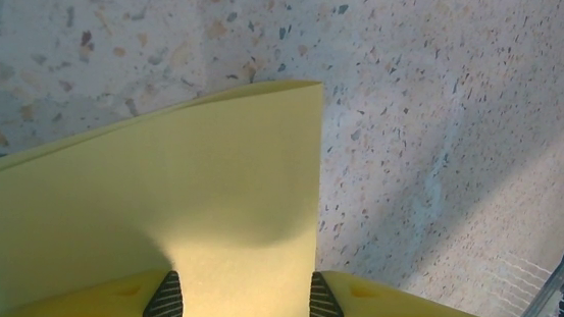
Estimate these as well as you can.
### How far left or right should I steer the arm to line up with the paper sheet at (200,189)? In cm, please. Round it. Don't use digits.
One centimetre left

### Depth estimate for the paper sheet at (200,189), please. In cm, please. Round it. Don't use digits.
Nine centimetres

